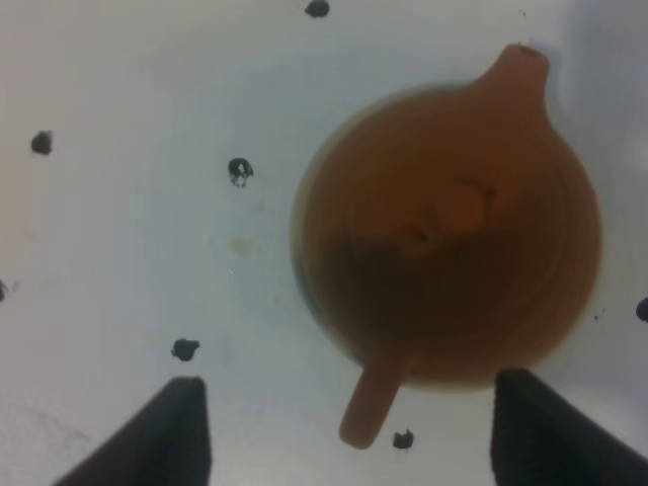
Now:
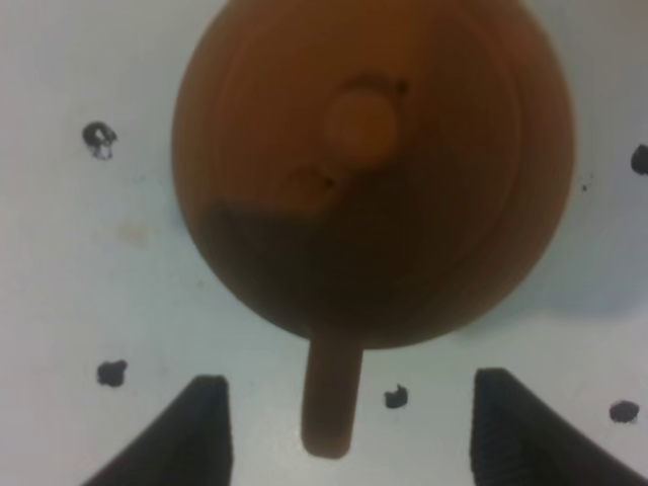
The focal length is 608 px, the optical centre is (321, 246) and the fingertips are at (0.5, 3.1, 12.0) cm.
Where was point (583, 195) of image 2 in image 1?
[594, 323]
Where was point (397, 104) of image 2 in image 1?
[486, 201]
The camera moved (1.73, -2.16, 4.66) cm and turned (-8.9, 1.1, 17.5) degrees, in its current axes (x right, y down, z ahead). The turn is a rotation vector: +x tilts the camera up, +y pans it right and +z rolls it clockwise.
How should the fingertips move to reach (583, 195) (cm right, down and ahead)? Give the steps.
Match in image 1: (594, 323)
Lens distortion: small
Without the rotation = (594, 323) rotated by (8.9, -1.1, -17.5) degrees = (577, 146)
Disparity in y = 146 - 195 = -49 px
Pixels from centre = 146 - 246 = -100 px
Depth = (focal length · move down - pixels from centre · move ahead) / disparity = (608 · (-2.16) - (-100) · 4.66) / (-49) = (-1313.28 - (-466)) / (-49) = -847.28 / (-49) = 17.3 cm
Right of the camera = (x - centre x) · depth / focal length = (583 - 321) · 17.3 / 608 = 7.5 cm
Down from the camera = (y - centre y) · depth / focal length = (195 - 246) · 17.3 / 608 = -1.5 cm
Offset = (right, down, depth) - fingertips = (7.5, -1.5, 17.3) - (0.5, 3.1, 12.0) = (7.0, -4.6, 5.3) cm
Between the fingers? no
